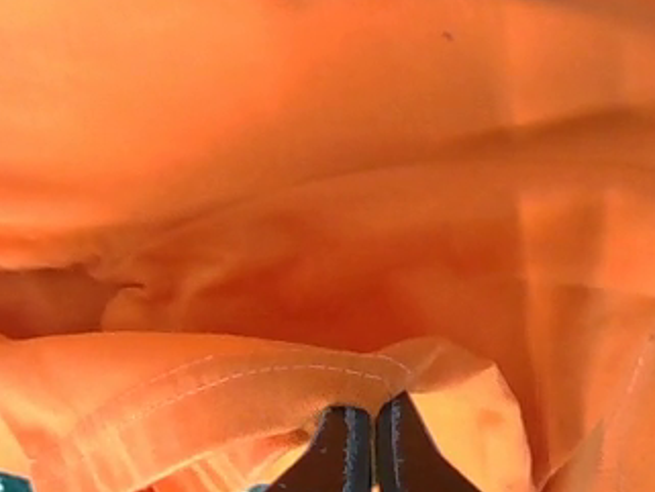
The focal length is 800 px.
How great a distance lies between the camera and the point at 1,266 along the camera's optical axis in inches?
10.54

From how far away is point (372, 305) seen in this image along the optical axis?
23.7 cm

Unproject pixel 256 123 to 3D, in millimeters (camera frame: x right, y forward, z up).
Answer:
(-18, 213, 32)

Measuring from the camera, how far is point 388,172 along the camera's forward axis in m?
0.212

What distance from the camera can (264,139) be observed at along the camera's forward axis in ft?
0.707

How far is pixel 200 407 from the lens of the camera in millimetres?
178

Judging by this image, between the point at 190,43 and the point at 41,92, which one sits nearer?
the point at 190,43

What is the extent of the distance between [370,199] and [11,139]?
4.16 inches

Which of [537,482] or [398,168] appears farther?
[537,482]

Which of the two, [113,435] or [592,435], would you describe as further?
[592,435]

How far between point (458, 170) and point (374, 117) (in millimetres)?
25

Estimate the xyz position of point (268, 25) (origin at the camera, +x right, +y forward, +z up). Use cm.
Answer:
(-1.3, 19.2, 5.1)

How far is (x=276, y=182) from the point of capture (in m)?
0.224

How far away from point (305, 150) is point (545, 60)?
6.7 cm

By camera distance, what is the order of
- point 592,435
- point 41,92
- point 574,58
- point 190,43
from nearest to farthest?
point 574,58 < point 190,43 < point 41,92 < point 592,435

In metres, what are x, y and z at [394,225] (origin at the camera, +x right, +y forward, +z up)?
(0.019, 0.219, 0.005)

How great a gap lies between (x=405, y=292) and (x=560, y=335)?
4.7cm

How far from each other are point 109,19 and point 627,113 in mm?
129

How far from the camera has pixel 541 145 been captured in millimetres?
193

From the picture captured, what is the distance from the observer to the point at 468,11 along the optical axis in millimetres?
177

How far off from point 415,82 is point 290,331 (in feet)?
0.302

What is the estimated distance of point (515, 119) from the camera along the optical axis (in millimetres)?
192

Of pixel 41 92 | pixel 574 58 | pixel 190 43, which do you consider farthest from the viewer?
pixel 41 92
